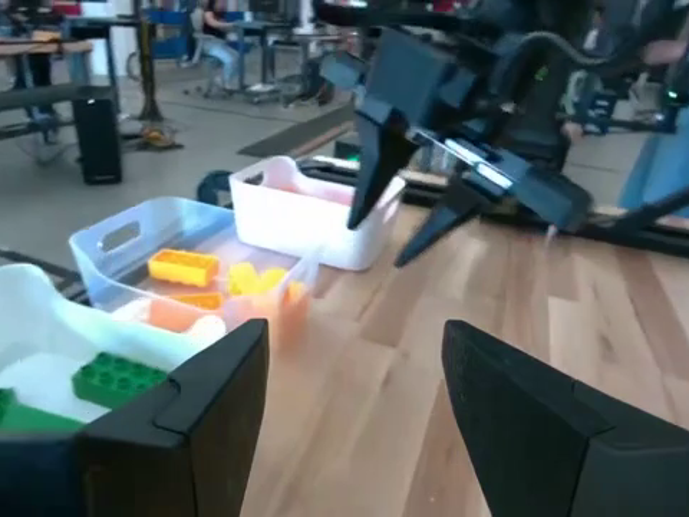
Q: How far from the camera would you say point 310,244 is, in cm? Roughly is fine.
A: Point 310,244 sits about 55cm away.
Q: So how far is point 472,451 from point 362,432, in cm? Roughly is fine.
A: Straight line: 26cm.
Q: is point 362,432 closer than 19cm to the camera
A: no
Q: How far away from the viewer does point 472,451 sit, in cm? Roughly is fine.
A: 9cm, roughly.
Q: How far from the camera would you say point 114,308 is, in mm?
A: About 396mm.
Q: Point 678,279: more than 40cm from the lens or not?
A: yes
